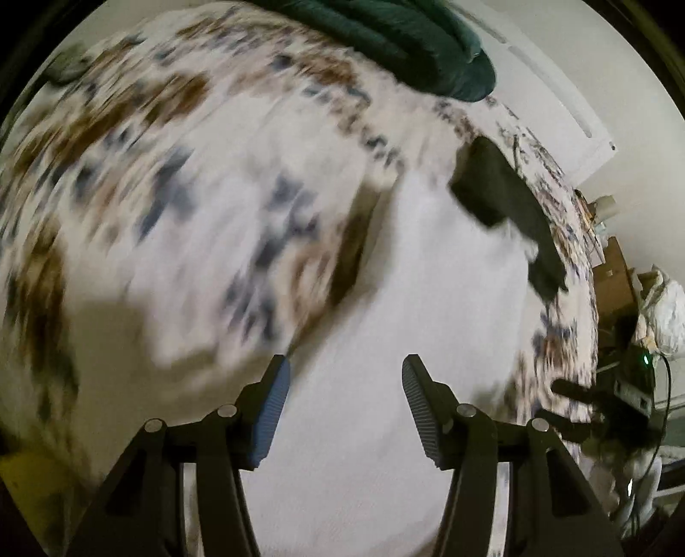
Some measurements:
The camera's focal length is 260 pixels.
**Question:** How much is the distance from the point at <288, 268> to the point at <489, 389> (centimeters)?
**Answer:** Approximately 28.5 centimeters

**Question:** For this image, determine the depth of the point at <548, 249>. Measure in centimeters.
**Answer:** Approximately 39.9 centimeters

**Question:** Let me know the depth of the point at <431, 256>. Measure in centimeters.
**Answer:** Approximately 30.3 centimeters

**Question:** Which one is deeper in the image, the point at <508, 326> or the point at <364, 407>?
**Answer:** The point at <508, 326>

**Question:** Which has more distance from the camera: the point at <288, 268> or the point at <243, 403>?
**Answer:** The point at <288, 268>

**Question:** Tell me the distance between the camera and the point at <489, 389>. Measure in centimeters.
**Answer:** Approximately 28.3 centimeters

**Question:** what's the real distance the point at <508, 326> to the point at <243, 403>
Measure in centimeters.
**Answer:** Approximately 37.1 centimeters

